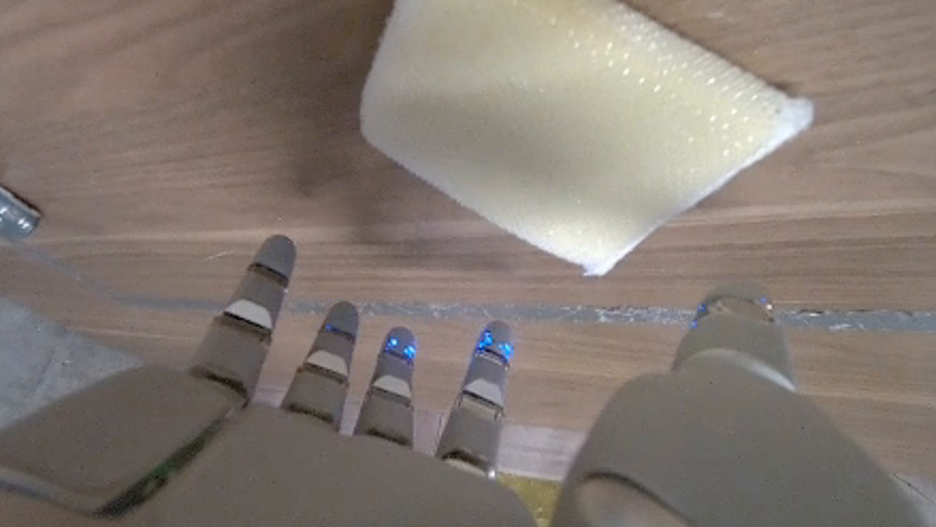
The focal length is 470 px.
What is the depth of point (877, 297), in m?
0.19
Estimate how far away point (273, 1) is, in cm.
13.4
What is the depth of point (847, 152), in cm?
13.6
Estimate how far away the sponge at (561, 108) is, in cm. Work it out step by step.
Actual span ≈ 10.0 cm
Edge pixels: (394, 8), (706, 196)
Span in the image = √((706 − 394)² + (196 − 8)²) = 364 px
Distance from the camera = focal length × actual span / span in the image = 470 × 10.0 / 364 = 12.9 cm
